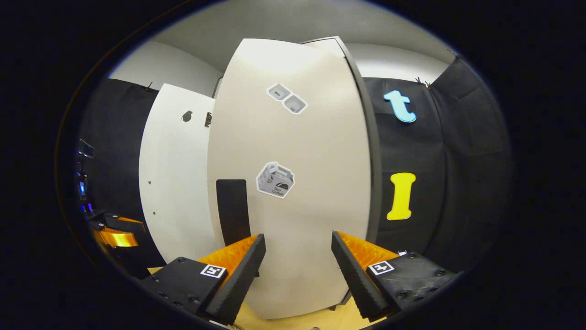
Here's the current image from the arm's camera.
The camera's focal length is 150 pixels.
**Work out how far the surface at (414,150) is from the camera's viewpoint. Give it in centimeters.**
62.9 cm

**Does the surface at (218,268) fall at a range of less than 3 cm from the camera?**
no

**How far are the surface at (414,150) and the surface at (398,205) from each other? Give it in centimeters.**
37.6 cm

